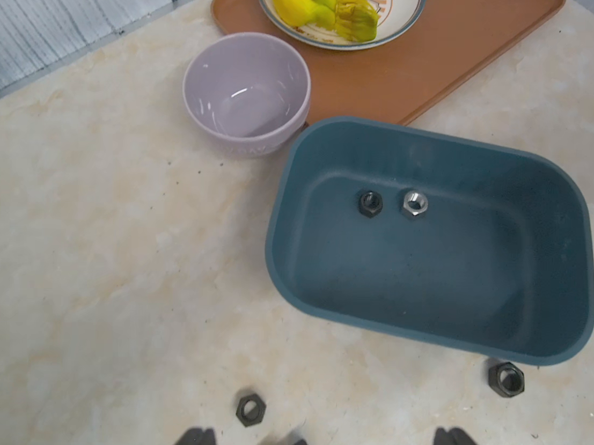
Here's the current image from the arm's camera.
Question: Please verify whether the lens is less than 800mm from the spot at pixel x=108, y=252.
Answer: yes

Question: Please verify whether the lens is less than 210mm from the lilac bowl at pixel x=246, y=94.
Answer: no

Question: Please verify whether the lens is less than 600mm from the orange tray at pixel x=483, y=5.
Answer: yes

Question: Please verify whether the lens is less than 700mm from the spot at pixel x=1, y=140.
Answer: yes

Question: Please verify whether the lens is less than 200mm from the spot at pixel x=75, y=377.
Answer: no

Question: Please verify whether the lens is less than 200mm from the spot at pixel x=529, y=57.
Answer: no

